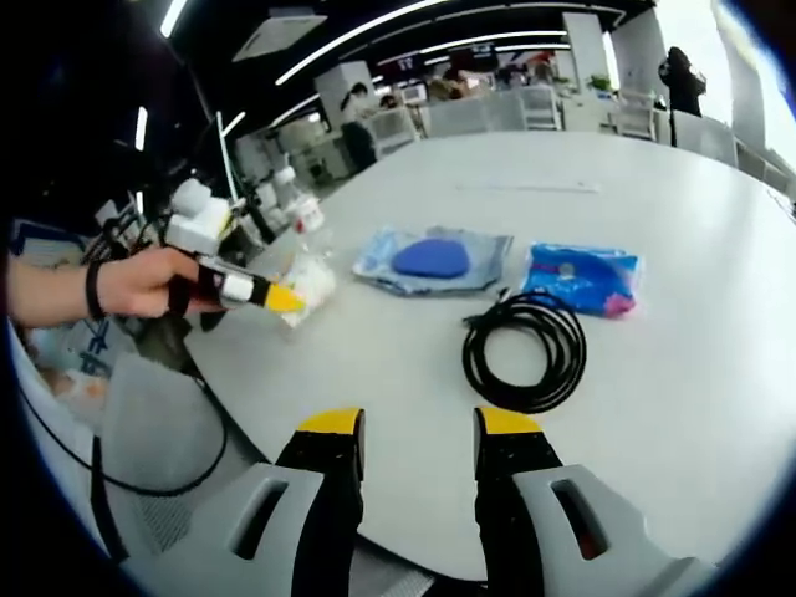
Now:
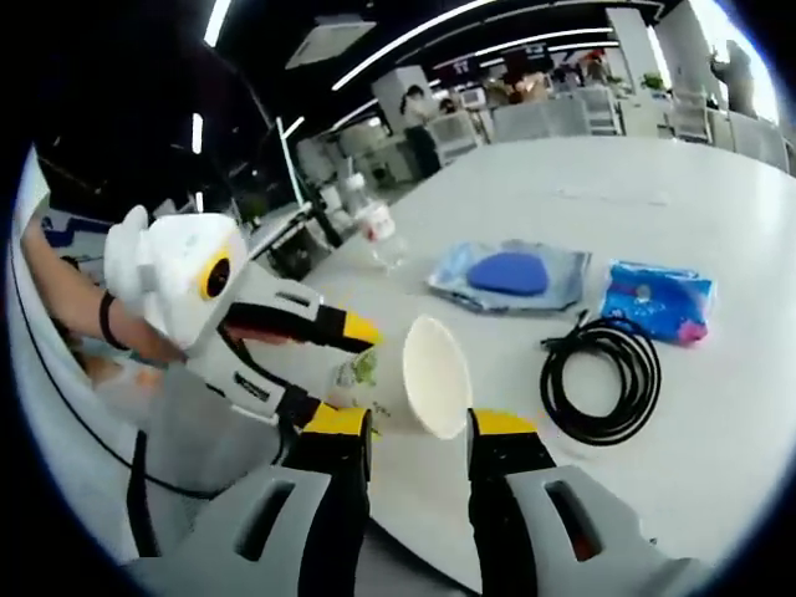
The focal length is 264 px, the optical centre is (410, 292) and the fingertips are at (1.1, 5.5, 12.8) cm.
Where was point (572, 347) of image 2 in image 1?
[493, 323]
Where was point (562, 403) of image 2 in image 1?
[487, 376]
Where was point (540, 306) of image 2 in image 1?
[461, 287]
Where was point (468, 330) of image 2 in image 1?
[392, 313]
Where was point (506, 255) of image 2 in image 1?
[430, 242]
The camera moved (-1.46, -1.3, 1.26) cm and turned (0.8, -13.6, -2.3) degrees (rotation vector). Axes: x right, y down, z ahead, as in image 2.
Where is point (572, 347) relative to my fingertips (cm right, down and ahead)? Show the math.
Match in image 1: (493, 323)
Lens distortion: too large to triangulate
Estimated depth ~ 19.7 cm
Right of the camera ~ 14.3 cm
Down from the camera ~ 4.9 cm
From the fingertips = (right, down, depth) - fingertips = (14.3, 4.9, 19.7) - (1.1, 5.5, 12.8) = (13.2, -0.6, 6.9) cm
Between the fingers? no
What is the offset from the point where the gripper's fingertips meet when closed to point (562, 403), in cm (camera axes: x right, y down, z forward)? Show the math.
Match in image 1: (487, 376)
Lens distortion: too large to triangulate
Estimated depth ~ 16.7 cm
Right of the camera ~ 11.9 cm
Down from the camera ~ 8.7 cm
From the fingertips = (right, down, depth) - fingertips = (11.9, 8.7, 16.7) - (1.1, 5.5, 12.8) = (10.8, 3.2, 3.9) cm
Between the fingers? no
